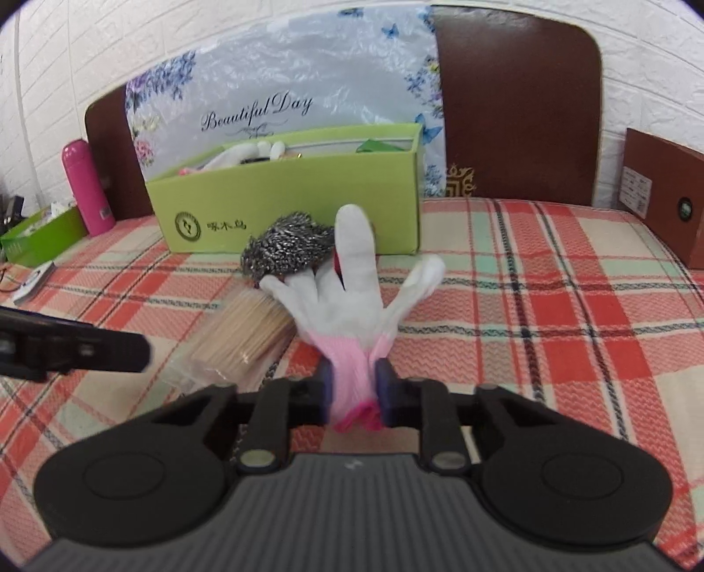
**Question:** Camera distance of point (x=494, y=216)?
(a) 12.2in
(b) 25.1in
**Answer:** (a) 12.2in

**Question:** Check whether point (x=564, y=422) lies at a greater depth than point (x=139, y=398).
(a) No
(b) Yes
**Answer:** (a) No

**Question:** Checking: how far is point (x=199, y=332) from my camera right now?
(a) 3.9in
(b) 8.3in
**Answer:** (b) 8.3in

